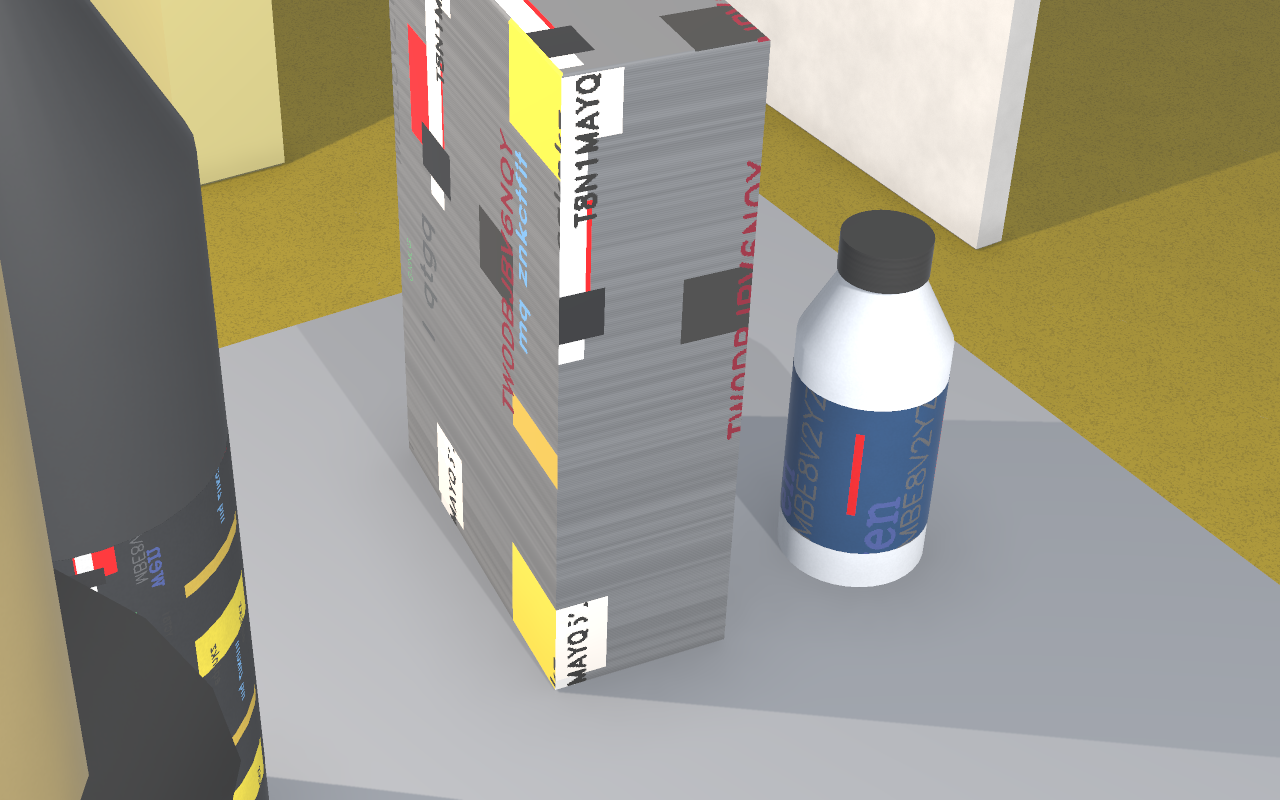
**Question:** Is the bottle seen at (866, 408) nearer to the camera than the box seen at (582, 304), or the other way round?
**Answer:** The box.

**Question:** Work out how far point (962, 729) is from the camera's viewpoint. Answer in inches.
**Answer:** Around 25 in.

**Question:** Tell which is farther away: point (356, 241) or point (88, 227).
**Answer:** Point (356, 241).

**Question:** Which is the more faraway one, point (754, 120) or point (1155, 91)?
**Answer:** Point (1155, 91).

